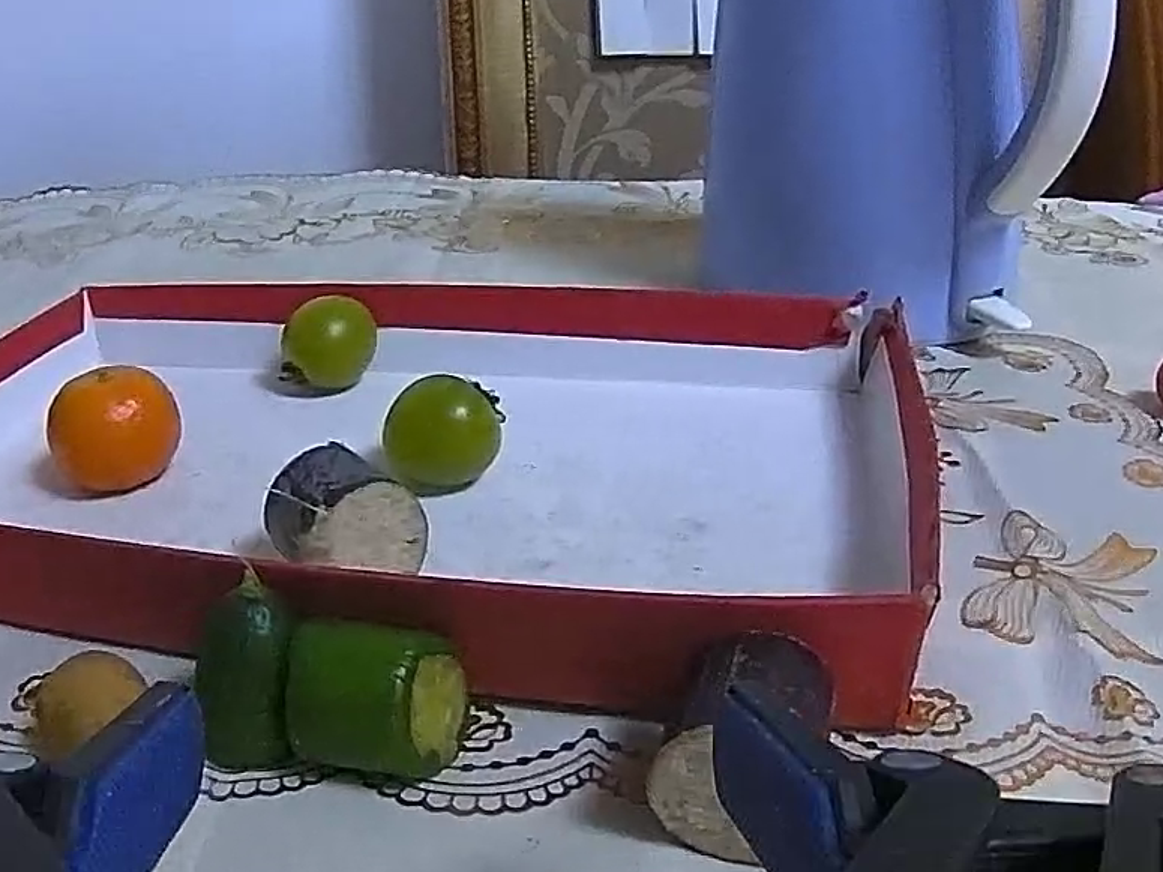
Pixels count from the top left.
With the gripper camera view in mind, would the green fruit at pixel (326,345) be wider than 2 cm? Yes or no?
yes
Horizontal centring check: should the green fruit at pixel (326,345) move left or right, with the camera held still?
right
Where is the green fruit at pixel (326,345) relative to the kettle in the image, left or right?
left
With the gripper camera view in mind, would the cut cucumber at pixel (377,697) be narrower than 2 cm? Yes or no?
no
